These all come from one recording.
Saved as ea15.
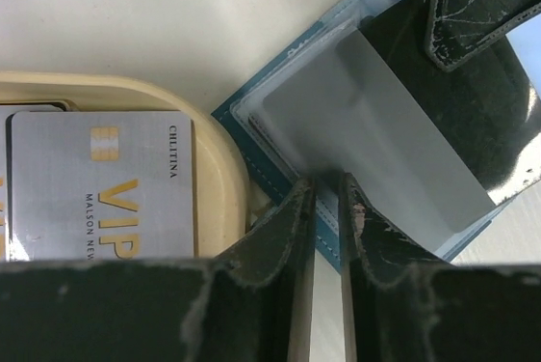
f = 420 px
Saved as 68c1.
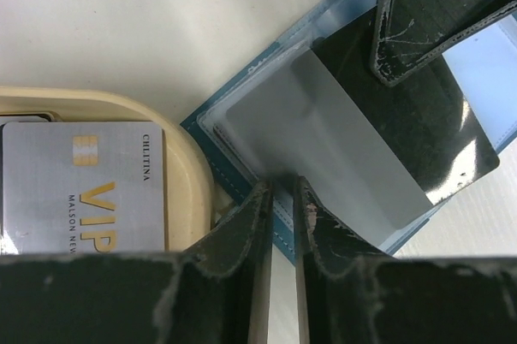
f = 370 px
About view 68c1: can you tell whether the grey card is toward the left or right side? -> Left.
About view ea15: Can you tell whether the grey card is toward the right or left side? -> Left.
